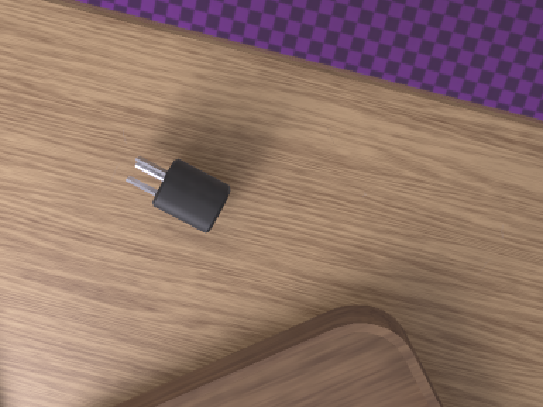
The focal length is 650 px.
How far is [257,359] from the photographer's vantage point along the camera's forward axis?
1.236 ft

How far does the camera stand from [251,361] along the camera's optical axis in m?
0.378

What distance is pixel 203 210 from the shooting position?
1.125ft

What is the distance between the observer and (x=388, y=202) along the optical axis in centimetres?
36.9

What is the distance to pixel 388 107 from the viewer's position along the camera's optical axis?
1.158 ft

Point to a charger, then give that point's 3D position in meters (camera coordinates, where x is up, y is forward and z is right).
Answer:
(185, 192), at (0.006, 0.340, -0.045)

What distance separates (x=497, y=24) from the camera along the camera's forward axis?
1.146m

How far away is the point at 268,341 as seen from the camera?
1.283 ft

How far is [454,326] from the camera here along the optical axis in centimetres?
39.1
